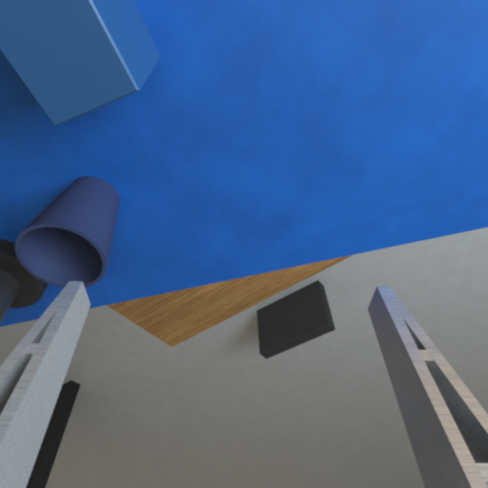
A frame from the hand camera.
Sideways move to line up with the cup @ (67, 248), please.
left by 14.2 cm
From the wrist camera, does the surface at (453, 169) show up left or right of the gripper?
right
Please estimate the fingertips' distance from the surface at (341, 167).
around 22.4 cm
Should the hand be moved left or right to match up with the surface at (306, 204)?
right
